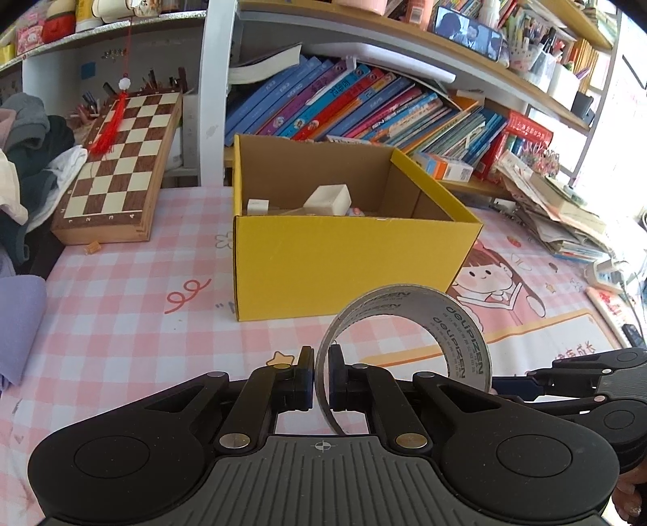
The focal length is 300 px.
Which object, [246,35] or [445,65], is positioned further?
[445,65]

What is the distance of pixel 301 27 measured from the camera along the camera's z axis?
0.506 meters

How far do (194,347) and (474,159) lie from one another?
2.356ft

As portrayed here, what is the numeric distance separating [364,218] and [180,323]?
0.196 metres

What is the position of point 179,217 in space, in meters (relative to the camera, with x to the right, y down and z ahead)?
(-0.208, -0.089, 0.392)

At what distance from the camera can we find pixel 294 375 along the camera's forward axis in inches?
3.96

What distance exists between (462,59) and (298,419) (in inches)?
27.08

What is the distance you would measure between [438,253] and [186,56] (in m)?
0.695

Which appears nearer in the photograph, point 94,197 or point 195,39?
point 94,197

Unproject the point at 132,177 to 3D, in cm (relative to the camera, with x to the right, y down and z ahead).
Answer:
(-25.1, -13.4, 32.1)

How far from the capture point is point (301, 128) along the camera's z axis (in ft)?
1.711

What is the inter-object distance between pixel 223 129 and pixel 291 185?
0.488 feet

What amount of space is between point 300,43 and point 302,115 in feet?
0.482

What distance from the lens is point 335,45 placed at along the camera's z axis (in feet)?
1.221

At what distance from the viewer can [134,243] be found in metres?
0.336

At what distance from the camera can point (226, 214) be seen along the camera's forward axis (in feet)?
1.362

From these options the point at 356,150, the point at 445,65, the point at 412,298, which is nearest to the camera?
the point at 412,298

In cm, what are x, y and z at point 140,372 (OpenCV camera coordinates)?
(-16.0, 8.1, 22.0)

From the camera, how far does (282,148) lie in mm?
378

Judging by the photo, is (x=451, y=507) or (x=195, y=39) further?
(x=195, y=39)

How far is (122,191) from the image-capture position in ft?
1.017

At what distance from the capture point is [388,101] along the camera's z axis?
50.9 cm

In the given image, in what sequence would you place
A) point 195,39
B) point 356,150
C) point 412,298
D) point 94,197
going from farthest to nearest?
point 195,39 → point 356,150 → point 94,197 → point 412,298
